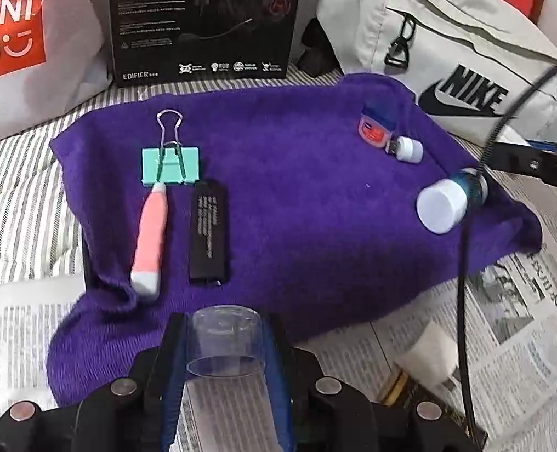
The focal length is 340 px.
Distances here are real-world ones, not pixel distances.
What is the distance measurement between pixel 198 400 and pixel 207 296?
0.059 meters

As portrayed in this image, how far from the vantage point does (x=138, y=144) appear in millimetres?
248

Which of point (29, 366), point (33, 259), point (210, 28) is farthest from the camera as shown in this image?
point (210, 28)

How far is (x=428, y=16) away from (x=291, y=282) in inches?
13.39

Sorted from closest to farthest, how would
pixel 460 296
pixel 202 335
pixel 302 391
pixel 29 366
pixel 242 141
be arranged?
pixel 302 391 < pixel 202 335 < pixel 29 366 < pixel 460 296 < pixel 242 141

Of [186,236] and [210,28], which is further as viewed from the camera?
[210,28]

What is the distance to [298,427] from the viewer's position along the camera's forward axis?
68mm

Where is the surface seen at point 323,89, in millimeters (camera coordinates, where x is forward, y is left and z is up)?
(316, -48, 136)

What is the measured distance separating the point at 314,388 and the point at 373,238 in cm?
17.1

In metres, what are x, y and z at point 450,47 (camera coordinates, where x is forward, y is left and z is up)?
(0.315, -0.209, 0.205)

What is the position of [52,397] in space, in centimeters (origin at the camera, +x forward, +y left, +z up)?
(12.7, 11.2, -8.9)

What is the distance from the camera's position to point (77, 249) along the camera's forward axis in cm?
19.1

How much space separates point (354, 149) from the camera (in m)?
0.306

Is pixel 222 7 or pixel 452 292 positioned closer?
pixel 452 292

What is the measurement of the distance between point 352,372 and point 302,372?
0.336 ft

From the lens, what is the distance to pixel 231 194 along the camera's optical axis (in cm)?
23.9

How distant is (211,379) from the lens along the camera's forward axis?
157 millimetres

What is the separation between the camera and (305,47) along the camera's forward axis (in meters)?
0.466

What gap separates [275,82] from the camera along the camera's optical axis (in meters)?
0.394

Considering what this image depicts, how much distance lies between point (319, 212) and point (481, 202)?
0.153m

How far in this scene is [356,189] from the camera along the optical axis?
268 millimetres

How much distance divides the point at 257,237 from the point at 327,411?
0.152 m

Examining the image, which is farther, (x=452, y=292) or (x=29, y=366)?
(x=452, y=292)
